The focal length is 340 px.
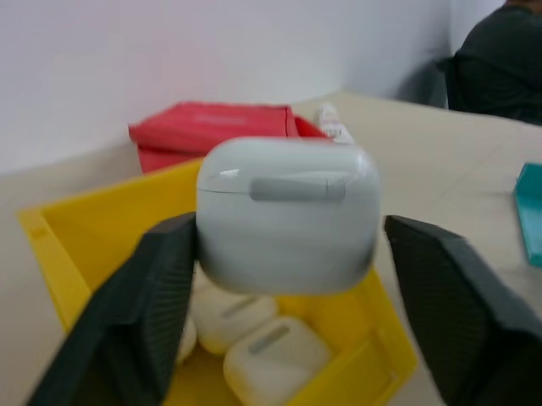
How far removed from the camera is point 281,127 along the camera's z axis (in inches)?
18.82

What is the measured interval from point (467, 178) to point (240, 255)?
47.1cm

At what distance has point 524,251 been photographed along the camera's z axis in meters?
0.318

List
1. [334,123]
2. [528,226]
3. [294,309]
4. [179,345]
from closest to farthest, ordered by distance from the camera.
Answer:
[179,345]
[294,309]
[528,226]
[334,123]

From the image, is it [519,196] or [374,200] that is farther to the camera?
[519,196]

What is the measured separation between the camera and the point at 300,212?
3.44 inches

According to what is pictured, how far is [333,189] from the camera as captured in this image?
86 millimetres

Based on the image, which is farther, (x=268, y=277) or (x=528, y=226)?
(x=528, y=226)

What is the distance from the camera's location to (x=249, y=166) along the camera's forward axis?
8.7 cm

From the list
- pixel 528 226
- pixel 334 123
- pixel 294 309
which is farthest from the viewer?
pixel 334 123

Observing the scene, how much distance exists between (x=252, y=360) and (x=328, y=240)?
0.110 m

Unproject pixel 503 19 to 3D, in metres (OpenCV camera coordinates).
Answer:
(0.662, -0.522, 0.918)

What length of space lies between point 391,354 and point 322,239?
0.284ft

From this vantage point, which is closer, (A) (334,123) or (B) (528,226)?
(B) (528,226)

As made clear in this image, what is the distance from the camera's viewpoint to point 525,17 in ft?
2.867

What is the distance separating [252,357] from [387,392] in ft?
0.219

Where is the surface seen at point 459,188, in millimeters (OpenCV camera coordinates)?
(254, -21, 437)

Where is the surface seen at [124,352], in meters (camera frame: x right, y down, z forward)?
(-0.028, 0.029, 0.065)

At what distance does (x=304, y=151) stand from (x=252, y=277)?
1.48 inches

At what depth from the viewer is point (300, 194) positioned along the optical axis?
0.282ft

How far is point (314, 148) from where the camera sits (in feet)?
0.301

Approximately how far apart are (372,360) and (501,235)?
0.932 ft

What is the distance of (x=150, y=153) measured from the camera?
403mm
